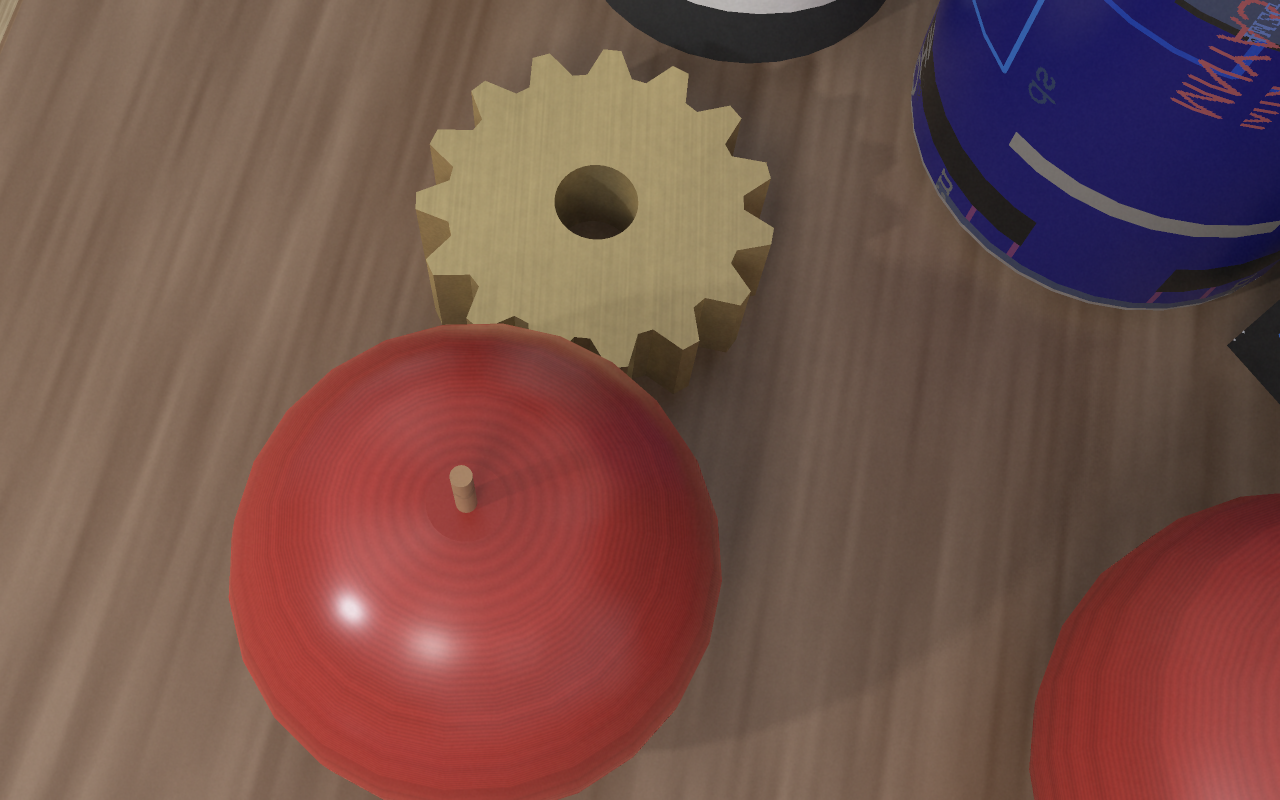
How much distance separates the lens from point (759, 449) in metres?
0.23

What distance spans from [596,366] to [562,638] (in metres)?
0.04

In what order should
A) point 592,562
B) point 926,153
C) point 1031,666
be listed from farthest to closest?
point 926,153
point 1031,666
point 592,562

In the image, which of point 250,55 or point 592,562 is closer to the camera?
point 592,562

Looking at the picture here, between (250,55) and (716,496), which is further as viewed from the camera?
(250,55)

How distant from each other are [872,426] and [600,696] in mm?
85

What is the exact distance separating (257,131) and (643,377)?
0.08m

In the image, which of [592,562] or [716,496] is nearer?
[592,562]

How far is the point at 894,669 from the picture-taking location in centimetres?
22.1

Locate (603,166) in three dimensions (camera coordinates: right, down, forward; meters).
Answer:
(-0.006, -0.037, 0.227)

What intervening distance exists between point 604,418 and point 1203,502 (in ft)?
0.37

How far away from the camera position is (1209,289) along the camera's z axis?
235 millimetres

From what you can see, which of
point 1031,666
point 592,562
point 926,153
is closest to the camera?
point 592,562

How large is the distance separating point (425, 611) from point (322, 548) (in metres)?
0.01

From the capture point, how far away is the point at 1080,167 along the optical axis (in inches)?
8.24

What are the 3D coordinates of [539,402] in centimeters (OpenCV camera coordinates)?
(-1.2, 0.0, 17.2)

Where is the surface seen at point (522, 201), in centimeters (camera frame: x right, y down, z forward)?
(-1.8, -3.1, 22.4)

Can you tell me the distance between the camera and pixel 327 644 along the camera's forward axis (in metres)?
0.16

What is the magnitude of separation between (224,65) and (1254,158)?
6.67 inches

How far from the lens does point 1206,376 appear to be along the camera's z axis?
0.791ft

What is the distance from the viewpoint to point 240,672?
215 mm

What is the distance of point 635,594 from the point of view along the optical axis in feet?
0.55

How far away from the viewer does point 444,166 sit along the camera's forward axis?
229mm
